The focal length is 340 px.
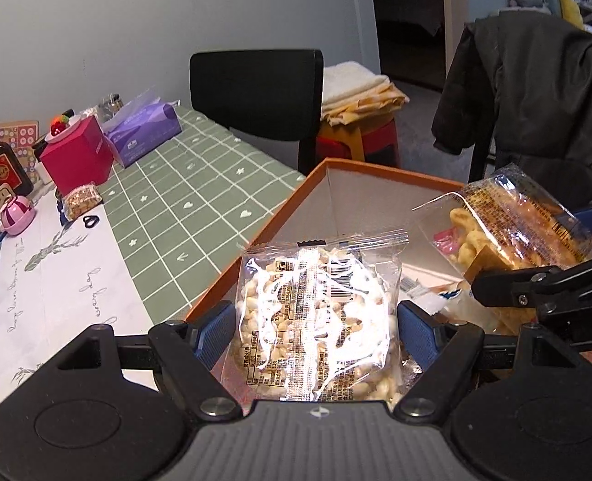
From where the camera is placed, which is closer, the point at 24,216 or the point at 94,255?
the point at 94,255

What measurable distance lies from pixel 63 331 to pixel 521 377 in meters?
0.479

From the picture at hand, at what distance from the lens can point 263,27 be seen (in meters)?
0.946

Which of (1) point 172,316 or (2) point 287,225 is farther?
(1) point 172,316

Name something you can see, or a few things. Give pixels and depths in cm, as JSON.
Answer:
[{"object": "green grid-pattern worktop", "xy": [189, 195], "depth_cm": 50.7}]

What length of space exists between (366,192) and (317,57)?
1.132ft

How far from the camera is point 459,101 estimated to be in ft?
2.149

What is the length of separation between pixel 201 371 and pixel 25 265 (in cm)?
63.5

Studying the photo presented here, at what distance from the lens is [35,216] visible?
606 mm

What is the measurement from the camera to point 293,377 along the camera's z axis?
131 millimetres

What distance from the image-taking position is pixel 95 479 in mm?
37

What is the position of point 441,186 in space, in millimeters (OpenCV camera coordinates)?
(112, -41, 244)

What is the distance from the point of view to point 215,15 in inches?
32.90

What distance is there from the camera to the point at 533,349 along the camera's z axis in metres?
0.073

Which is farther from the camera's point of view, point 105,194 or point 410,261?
point 105,194

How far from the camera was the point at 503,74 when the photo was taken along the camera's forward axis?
0.458 meters

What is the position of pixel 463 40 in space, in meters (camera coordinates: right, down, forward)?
(0.346, -0.420, 0.564)

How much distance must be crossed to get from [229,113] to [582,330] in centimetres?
75.8
